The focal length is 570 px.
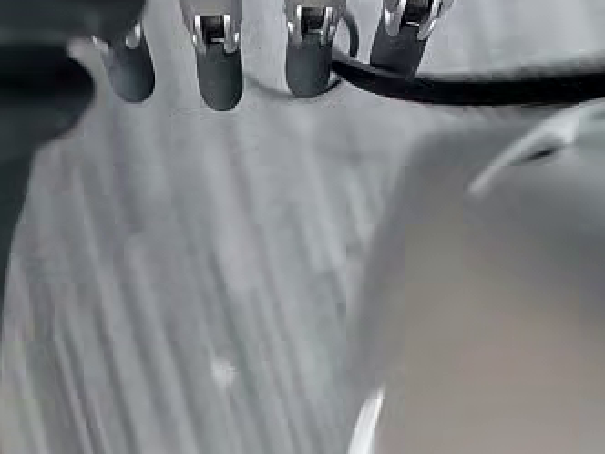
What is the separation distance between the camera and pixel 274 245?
66.2 centimetres

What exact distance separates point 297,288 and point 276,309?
0.034 metres

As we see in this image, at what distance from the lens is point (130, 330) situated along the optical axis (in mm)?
687

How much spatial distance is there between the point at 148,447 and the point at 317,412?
21.4cm

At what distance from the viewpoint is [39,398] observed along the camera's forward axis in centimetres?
70.7

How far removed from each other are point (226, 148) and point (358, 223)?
6.88 inches

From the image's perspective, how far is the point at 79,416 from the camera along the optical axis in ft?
2.282

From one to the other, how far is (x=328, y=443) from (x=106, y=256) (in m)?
0.342

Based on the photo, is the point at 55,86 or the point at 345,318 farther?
the point at 345,318

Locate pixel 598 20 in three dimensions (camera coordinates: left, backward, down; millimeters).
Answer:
(-287, -626, -204)

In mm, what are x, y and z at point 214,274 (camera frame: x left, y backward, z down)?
(105, -672, 56)

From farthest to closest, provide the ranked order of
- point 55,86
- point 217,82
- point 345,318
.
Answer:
point 345,318, point 217,82, point 55,86

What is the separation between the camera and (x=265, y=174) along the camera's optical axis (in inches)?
26.21

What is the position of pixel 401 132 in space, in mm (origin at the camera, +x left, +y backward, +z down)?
(-104, -644, -102)

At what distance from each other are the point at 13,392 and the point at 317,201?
0.474 meters

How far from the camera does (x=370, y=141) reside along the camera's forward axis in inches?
25.54

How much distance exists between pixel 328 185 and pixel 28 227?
39.9 centimetres

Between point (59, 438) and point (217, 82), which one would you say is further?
point (59, 438)

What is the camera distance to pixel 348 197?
651mm

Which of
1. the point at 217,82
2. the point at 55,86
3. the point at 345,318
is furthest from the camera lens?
the point at 345,318

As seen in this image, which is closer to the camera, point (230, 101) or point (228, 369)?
point (230, 101)

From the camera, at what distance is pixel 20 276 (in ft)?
2.346

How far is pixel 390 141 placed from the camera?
25.42 inches
